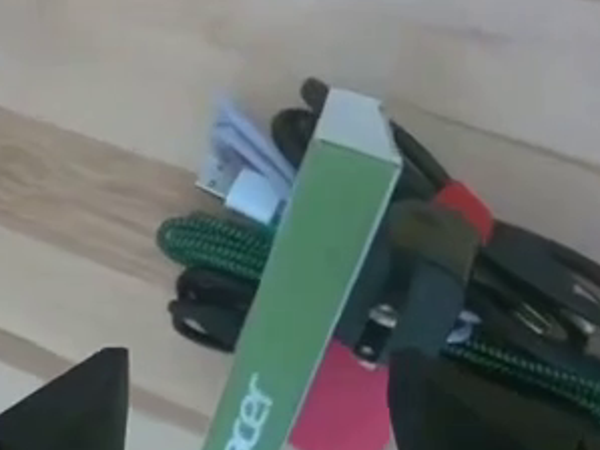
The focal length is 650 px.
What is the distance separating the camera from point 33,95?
0.241m

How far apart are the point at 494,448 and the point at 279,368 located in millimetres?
52

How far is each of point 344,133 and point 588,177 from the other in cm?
12.8

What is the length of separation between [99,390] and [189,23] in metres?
0.173

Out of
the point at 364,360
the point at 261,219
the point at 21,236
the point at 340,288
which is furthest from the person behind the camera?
the point at 21,236

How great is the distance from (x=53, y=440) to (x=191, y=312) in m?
0.159

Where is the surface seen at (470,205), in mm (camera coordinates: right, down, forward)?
(48, -5, 198)

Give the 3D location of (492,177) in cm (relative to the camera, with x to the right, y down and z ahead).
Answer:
(6.1, -1.5, 22.4)

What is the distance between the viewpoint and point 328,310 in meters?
0.119

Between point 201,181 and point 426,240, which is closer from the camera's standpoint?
point 426,240

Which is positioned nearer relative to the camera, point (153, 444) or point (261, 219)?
point (261, 219)

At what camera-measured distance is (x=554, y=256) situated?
213mm

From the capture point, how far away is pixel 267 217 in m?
0.219

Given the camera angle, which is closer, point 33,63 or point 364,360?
point 364,360

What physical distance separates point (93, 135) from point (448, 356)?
0.148 m

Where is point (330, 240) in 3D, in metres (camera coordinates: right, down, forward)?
(0.005, 0.003, 0.115)

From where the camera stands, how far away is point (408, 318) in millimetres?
164

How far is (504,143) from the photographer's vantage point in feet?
0.727

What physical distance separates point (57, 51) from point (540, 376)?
199 mm

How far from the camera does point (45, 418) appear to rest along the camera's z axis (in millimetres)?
73

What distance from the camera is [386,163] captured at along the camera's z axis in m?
0.111

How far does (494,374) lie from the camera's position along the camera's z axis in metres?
0.212

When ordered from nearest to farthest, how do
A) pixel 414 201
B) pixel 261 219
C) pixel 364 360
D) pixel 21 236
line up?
1. pixel 364 360
2. pixel 414 201
3. pixel 261 219
4. pixel 21 236
